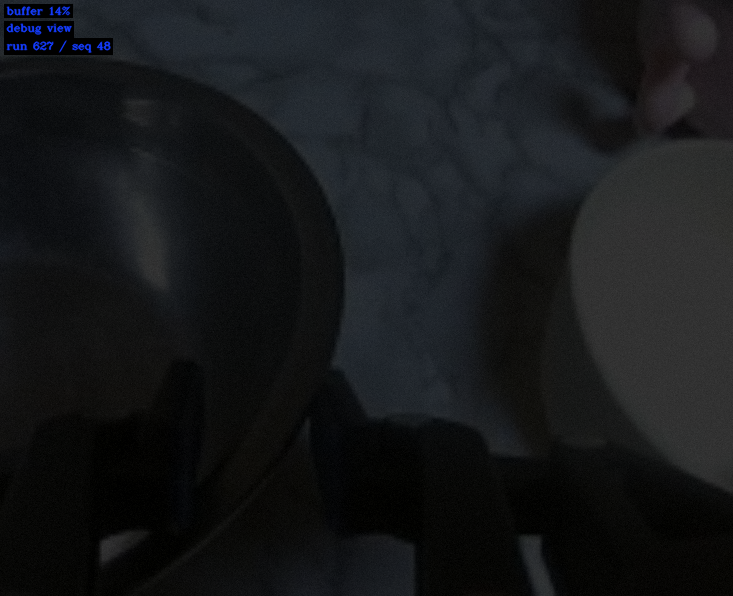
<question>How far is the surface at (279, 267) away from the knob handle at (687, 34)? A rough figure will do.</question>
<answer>about 6 in</answer>
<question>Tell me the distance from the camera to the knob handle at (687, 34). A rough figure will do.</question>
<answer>about 9 in</answer>
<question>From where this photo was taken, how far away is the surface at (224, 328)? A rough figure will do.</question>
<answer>about 7 in</answer>
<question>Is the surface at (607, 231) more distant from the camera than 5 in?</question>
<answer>yes</answer>
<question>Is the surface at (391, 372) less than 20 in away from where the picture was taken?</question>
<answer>yes</answer>
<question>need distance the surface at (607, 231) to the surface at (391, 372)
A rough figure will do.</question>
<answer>about 3 in</answer>
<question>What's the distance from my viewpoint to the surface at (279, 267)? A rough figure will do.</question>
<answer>about 7 in</answer>
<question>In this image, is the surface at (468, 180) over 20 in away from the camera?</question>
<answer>no</answer>
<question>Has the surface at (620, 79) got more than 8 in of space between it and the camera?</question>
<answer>yes</answer>
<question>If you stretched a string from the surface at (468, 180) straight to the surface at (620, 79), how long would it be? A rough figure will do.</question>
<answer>about 4 in</answer>
